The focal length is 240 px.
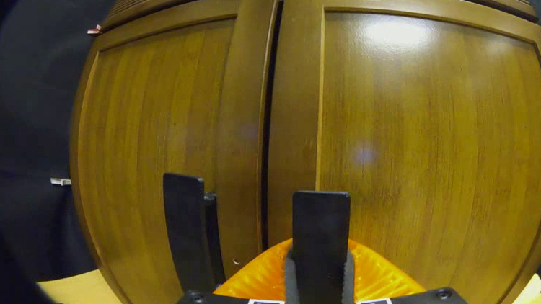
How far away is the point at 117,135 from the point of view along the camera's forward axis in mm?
198

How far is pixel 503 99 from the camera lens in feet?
0.332

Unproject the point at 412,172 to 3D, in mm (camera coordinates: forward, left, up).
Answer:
(126, -89, -17)

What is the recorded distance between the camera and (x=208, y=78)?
0.555 ft

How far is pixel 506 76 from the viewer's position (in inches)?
3.87

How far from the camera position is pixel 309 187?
0.145m

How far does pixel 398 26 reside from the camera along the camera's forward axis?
4.91 inches

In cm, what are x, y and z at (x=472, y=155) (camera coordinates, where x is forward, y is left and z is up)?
(11.2, -13.4, -0.6)

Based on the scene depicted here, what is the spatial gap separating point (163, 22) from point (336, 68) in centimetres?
18.6

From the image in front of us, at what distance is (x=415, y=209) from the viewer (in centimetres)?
12.5

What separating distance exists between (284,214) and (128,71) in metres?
0.218

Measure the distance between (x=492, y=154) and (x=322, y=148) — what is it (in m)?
0.126

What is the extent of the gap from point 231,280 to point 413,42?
0.655 ft

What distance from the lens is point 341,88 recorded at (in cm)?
13.9

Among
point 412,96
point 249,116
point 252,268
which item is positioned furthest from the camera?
point 249,116

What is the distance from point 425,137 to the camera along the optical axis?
0.123m

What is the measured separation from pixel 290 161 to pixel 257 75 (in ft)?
0.241

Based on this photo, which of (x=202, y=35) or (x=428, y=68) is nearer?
(x=428, y=68)

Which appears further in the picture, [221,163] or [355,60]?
[221,163]

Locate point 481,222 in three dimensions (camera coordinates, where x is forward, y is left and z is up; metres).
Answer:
(0.109, -0.148, -0.065)

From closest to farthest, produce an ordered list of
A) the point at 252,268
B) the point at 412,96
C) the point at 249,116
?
the point at 252,268 < the point at 412,96 < the point at 249,116

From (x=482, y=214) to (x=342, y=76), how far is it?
6.10 inches
